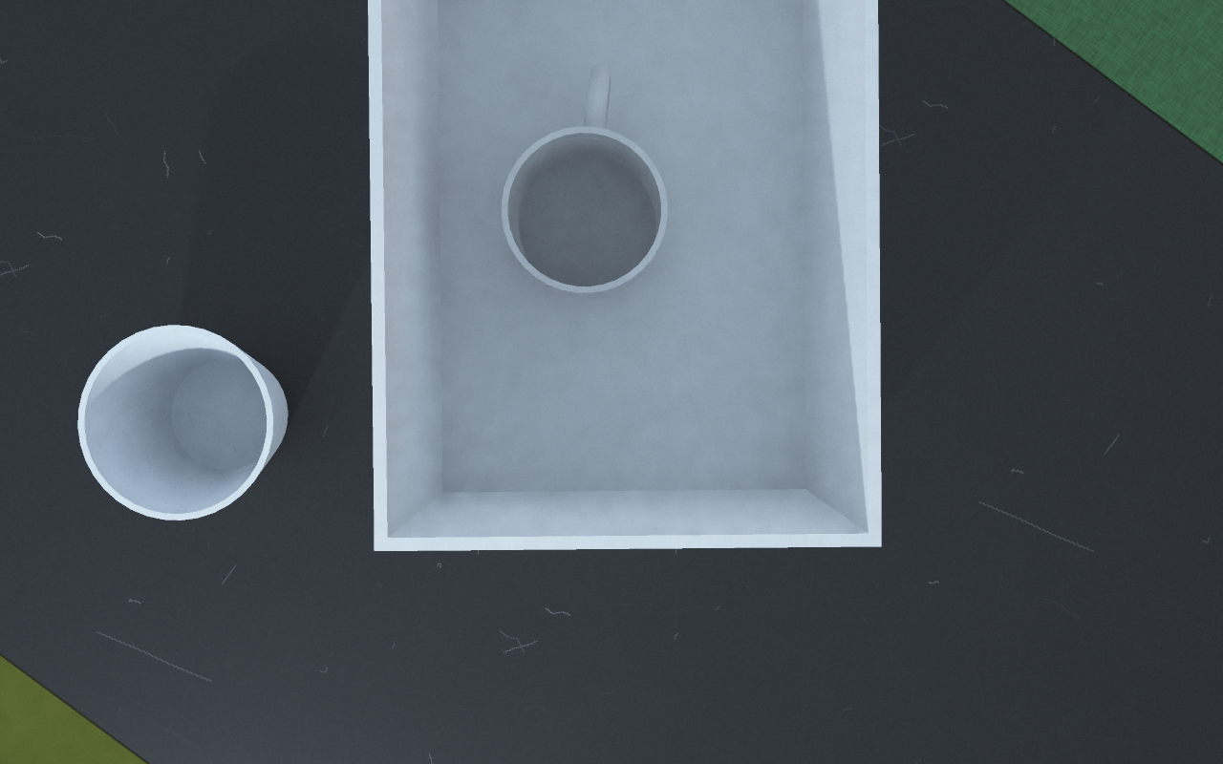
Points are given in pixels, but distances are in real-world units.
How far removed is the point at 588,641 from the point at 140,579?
23.7 centimetres

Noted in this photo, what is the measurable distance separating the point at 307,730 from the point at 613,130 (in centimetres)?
35.4

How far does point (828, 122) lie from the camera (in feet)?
2.534

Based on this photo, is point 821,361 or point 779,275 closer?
point 821,361

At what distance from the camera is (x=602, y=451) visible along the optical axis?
88.0cm

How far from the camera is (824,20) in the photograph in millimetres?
786

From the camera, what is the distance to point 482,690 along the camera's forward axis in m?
0.886

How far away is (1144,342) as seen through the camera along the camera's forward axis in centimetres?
88.2

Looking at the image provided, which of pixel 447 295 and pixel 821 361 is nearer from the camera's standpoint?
pixel 821 361

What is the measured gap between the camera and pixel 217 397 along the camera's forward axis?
879 mm

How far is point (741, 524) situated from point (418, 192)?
22.0cm

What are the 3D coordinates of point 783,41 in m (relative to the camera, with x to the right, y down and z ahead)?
(0.090, -0.177, 0.877)

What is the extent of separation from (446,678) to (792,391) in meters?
0.236

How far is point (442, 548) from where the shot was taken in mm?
664

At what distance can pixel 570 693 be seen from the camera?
88.6 centimetres

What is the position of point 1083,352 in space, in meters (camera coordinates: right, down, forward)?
(0.248, -0.015, 0.882)
